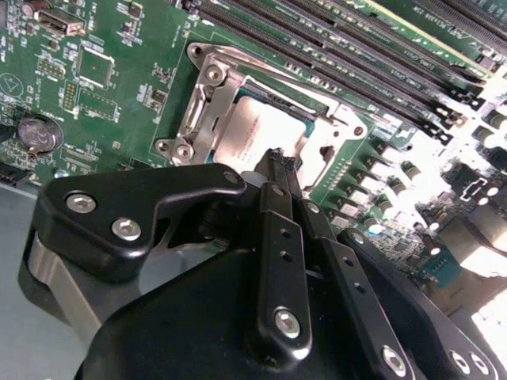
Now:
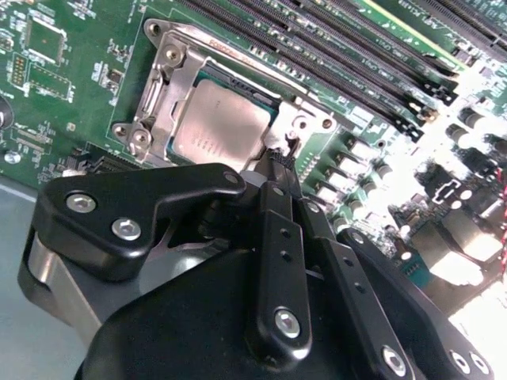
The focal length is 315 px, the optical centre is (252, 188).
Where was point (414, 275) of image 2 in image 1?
[443, 269]
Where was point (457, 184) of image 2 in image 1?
[484, 182]
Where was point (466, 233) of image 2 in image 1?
[494, 227]
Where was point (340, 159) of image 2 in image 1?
[371, 163]
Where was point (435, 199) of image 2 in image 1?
[463, 197]
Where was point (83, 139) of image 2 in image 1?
[127, 156]
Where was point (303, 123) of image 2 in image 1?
[336, 132]
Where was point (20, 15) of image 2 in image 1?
[73, 46]
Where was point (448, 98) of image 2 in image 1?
[475, 103]
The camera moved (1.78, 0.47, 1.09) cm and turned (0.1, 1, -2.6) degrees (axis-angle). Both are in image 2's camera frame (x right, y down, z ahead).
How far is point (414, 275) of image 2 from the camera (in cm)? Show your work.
Same point in image 1: (443, 269)
Lens distortion: small
Corrected for the turn = (443, 269) rotated by (-0.1, -1, 2.6) degrees = (432, 277)
Parallax in x = 432 − 414 = 18 px
Pixels from centre = 432 − 252 = 180 px
Depth = (focal length × move right − pixels from centre × move ahead) / parallax = (315 × 1.78 − 180 × 1.09) / 18 = (560.7 − 196.2) / 18 = 364.5 / 18 = 20.2 cm
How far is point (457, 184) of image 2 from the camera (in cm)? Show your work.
Same point in image 1: (484, 182)
Lens distortion: small
Corrected for the turn = (484, 182) rotated by (-0.1, -1, 2.6) degrees = (476, 193)
Parallax in x = 476 − 457 = 19 px
Pixels from centre = 476 − 252 = 224 px
Depth = (focal length × move right − pixels from centre × move ahead) / parallax = (315 × 1.78 − 224 × 1.09) / 19 = (560.7 − 244.16) / 19 = 316.54 / 19 = 16.7 cm
